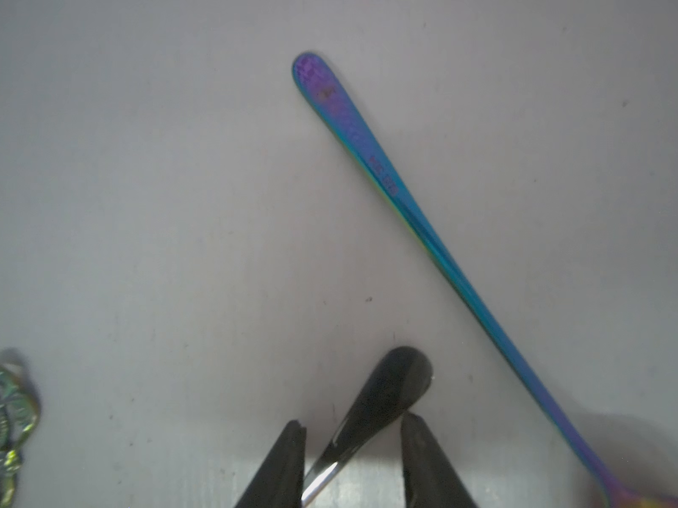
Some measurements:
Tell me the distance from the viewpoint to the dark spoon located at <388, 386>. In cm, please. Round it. 10
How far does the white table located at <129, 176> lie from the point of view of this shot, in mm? 105
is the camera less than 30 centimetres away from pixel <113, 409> Yes
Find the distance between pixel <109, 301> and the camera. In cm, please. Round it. 11
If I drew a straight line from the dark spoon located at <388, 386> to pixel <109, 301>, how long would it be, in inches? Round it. 4
